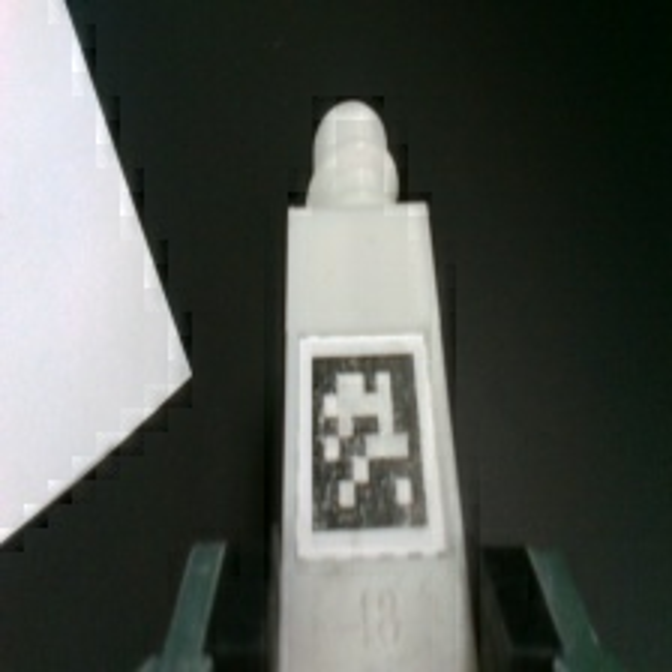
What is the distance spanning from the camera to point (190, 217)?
0.142 metres

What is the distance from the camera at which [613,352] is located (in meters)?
0.126

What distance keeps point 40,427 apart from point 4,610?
0.084 feet

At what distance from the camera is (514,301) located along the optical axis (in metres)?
0.132

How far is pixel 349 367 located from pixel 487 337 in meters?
0.053

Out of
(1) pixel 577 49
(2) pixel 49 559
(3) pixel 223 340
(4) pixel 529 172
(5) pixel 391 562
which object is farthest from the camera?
(1) pixel 577 49

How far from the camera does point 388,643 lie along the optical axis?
7.6 cm

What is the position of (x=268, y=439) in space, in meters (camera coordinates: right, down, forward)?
(-0.018, 0.015, 0.117)

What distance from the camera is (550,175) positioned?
148 millimetres

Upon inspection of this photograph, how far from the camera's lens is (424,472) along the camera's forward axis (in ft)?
0.274

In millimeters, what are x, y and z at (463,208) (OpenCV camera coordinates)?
(37, -21, 143)

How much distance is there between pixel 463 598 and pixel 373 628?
1.5cm

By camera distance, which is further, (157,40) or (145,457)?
(157,40)

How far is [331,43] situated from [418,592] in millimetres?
125

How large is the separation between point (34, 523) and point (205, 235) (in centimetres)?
5.9

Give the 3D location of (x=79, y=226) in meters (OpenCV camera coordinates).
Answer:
(-0.077, -0.017, 0.140)

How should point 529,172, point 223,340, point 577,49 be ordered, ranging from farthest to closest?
point 577,49
point 529,172
point 223,340

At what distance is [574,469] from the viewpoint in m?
0.115

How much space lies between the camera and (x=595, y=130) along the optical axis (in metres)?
0.155

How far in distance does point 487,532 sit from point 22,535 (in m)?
0.107

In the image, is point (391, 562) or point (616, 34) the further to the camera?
point (616, 34)

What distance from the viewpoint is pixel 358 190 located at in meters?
0.094

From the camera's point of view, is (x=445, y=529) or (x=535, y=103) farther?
(x=535, y=103)
